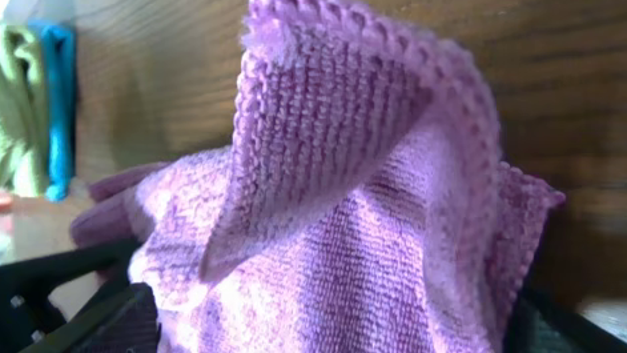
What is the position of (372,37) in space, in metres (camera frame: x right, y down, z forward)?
(0.009, -0.021, 0.065)

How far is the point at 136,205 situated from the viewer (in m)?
0.233

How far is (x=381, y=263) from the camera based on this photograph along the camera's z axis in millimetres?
110

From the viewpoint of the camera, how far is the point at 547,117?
3.48 inches

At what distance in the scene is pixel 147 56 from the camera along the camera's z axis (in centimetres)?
25.0

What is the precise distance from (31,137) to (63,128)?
0.025m

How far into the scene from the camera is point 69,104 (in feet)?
1.239

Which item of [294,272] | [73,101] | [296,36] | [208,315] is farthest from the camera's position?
[73,101]

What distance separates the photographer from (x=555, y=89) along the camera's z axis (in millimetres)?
87

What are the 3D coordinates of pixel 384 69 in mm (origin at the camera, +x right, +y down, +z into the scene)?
(11, -17, 69)

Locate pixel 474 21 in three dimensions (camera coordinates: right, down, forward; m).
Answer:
(0.038, -0.036, 0.099)

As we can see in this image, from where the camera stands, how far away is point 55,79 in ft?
1.194

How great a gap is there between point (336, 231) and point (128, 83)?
21.4cm

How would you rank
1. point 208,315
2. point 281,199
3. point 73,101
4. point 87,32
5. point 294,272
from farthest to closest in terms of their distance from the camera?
point 73,101
point 87,32
point 208,315
point 294,272
point 281,199

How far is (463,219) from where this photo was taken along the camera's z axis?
80 millimetres

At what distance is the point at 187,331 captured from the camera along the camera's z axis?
0.179 m

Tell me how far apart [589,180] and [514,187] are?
0.014 metres

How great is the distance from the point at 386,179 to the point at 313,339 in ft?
0.167

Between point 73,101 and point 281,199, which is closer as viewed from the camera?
point 281,199

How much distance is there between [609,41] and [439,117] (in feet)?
0.120

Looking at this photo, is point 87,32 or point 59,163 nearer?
point 87,32

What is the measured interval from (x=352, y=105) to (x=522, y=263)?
0.046 m

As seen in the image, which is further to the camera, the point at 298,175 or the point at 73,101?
the point at 73,101
